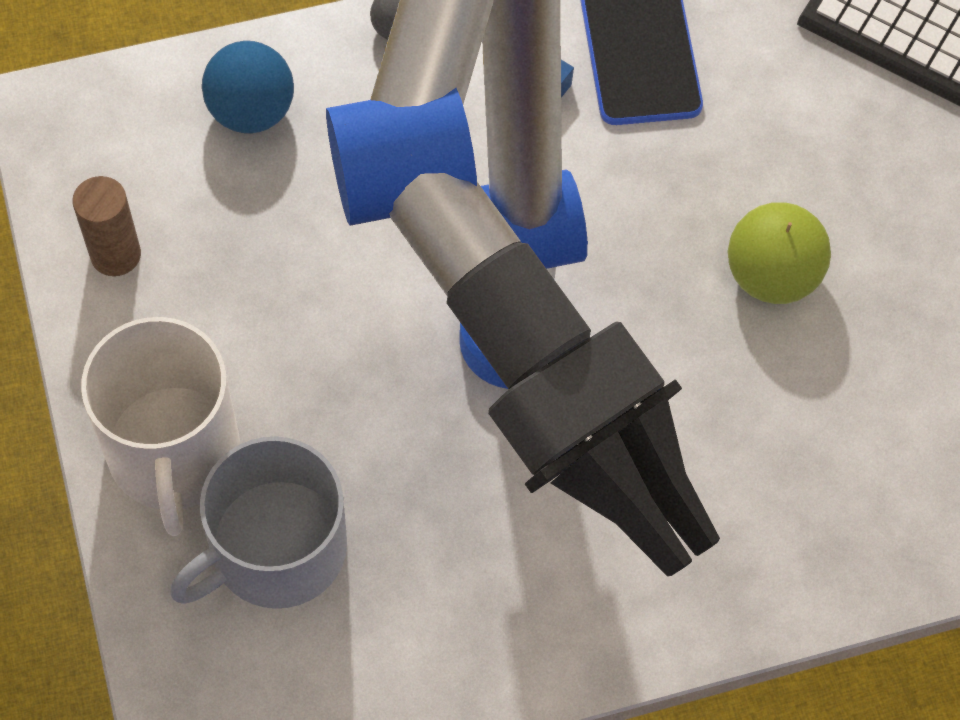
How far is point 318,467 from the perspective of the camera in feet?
4.16

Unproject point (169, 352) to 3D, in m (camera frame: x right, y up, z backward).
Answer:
(-0.206, 0.005, -1.295)

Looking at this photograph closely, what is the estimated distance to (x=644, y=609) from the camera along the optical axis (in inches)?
51.07

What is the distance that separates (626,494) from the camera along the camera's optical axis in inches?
35.95

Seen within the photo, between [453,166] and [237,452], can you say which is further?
[237,452]

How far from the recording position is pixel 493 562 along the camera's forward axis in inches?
51.47

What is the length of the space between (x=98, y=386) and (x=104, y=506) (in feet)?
0.31

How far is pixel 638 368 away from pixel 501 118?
0.24 m

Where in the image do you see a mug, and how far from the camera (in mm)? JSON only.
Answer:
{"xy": [157, 405], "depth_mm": 1342}

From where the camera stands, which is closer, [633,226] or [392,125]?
[392,125]

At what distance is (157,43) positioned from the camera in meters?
1.47

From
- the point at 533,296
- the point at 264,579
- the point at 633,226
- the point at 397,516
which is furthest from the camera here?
the point at 633,226

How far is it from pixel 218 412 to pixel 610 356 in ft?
1.22

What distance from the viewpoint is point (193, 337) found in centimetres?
125.9

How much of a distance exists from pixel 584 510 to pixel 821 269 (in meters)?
0.24

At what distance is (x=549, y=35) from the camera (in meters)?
1.09

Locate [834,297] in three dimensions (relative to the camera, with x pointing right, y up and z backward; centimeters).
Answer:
(25.4, 4.5, -139.8)

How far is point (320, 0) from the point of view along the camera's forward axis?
258.1 cm
